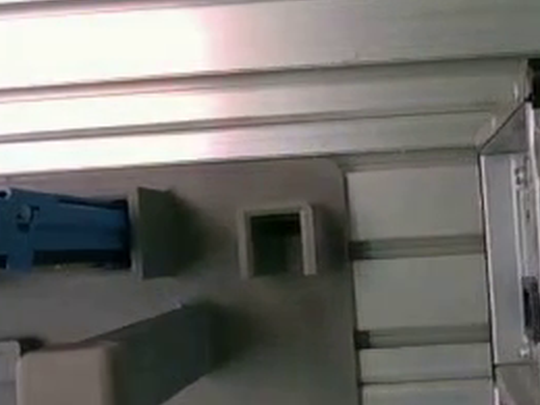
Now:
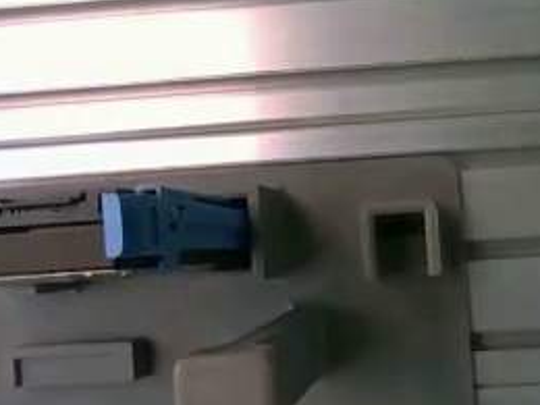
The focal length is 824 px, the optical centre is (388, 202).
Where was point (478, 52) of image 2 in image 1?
[365, 57]
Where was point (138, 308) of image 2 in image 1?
[31, 307]
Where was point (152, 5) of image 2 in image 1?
[46, 8]
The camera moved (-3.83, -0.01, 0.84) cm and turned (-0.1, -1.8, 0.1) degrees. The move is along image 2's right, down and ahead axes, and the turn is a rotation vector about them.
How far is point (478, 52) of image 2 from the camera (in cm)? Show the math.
Match in image 1: (365, 57)
Lens distortion: small
With the camera's turn undone = (365, 57) rotated by (0.1, 1.8, -0.1) degrees = (391, 56)
Disparity in x = 391 - 478 = -87 px
Pixels from centre = 391 - 388 = 3 px
Depth = (focal length · move right - pixels from centre · move ahead) / disparity = (824 · (-3.83) - 3 · 0.84) / (-87) = (-3155.92 - 2.52) / (-87) = -3158.44 / (-87) = 36.3 cm
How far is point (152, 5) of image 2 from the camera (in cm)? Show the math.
Match in image 1: (46, 8)
Lens distortion: small
With the camera's turn undone = (46, 8) rotated by (0.1, 1.8, -0.1) degrees = (75, 9)
Disparity in x = 75 - 152 = -77 px
Pixels from centre = 75 - 388 = -313 px
Depth = (focal length · move right - pixels from centre · move ahead) / disparity = (824 · (-3.83) - (-313) · 0.84) / (-77) = (-3155.92 - (-262.92)) / (-77) = -2893 / (-77) = 37.6 cm
